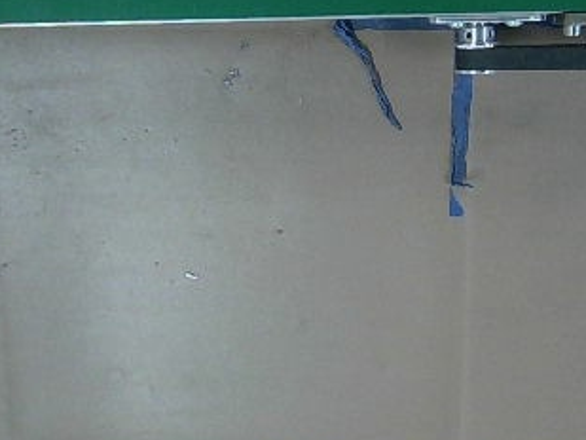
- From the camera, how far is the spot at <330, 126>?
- about 45.1 cm
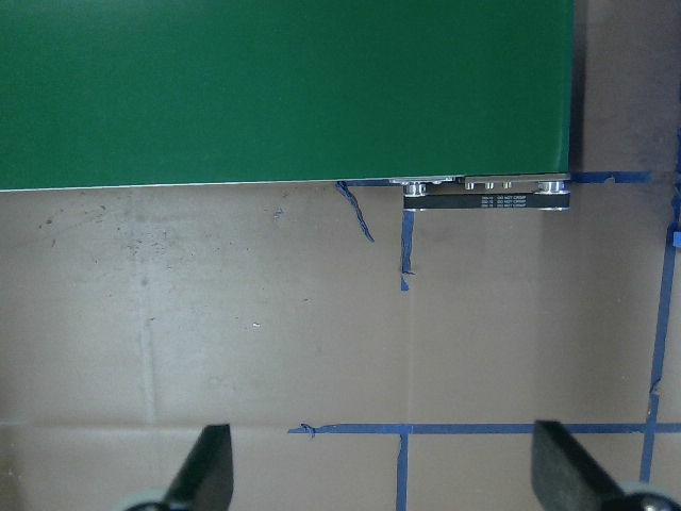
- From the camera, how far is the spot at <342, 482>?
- about 49.3 cm
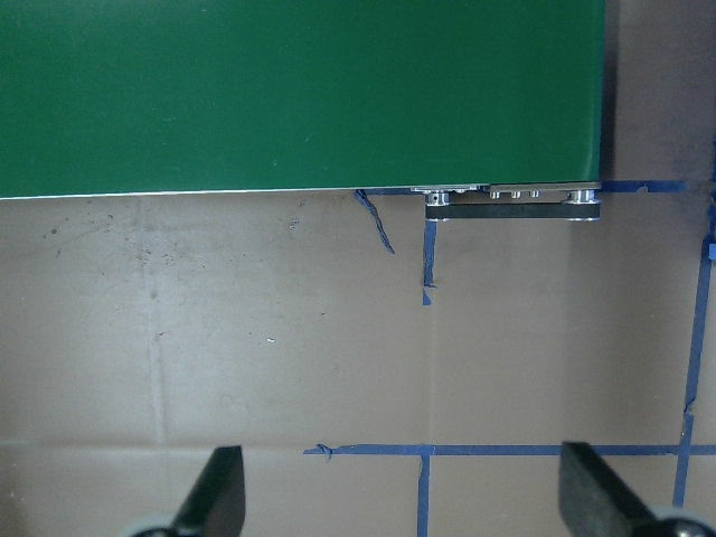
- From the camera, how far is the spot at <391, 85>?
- about 36.4 cm
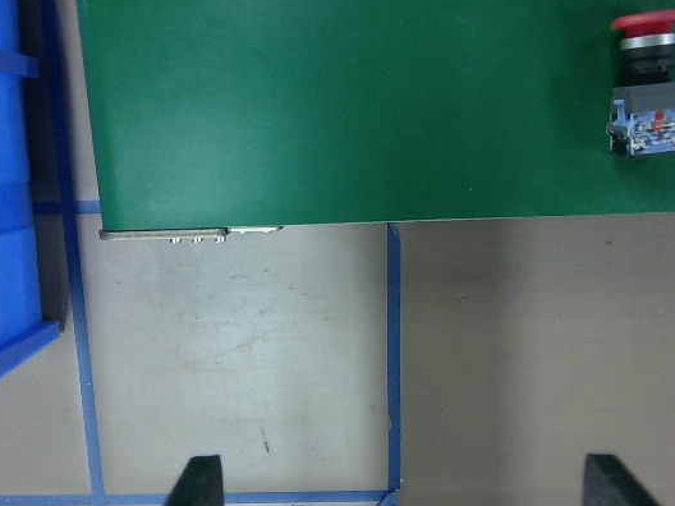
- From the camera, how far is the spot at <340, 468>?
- about 47.8 cm
